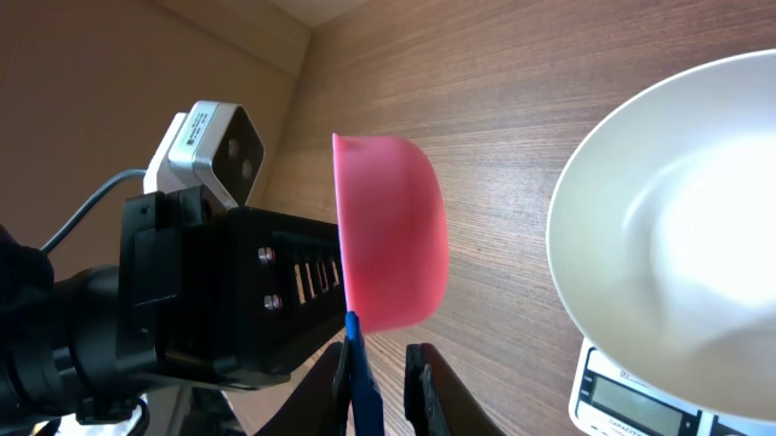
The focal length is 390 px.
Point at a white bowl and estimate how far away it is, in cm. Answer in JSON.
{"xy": [661, 222], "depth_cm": 25.0}
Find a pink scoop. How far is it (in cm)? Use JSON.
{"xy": [392, 219], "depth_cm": 12.9}
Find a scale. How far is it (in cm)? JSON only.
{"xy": [618, 407], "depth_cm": 26.4}
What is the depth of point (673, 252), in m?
0.243
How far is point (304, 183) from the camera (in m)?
0.717
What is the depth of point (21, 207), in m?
0.606
